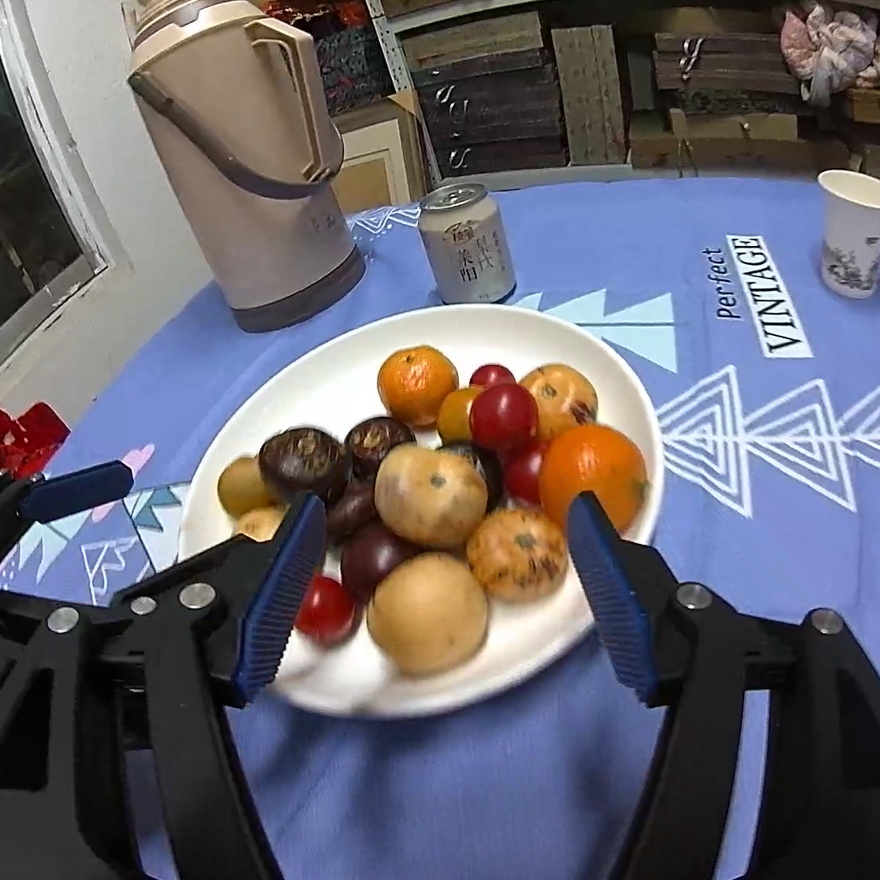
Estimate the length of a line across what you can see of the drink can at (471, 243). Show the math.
Real size: about 6.3 cm
Edge pixels: (426, 255), (505, 235)
Apparent size = sqrt((505 - 426)^2 + (255 - 235)^2) = 81 px
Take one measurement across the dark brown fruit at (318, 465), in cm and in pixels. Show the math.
Real size: about 4.6 cm
Edge pixels: (257, 458), (353, 470)
Apparent size = sqrt((353 - 257)^2 + (470 - 458)^2) = 97 px
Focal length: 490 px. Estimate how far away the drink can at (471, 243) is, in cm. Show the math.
Distance from the camera = focal length * real size / apparent size = 490 * 6.3 / 81 = 38.1 cm
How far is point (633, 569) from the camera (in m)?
0.085
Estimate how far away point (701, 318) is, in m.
0.304
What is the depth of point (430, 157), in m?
1.320
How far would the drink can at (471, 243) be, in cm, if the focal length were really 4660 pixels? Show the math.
Distance from the camera = focal length * real size / apparent size = 4660 * 6.3 / 81 = 362.4 cm
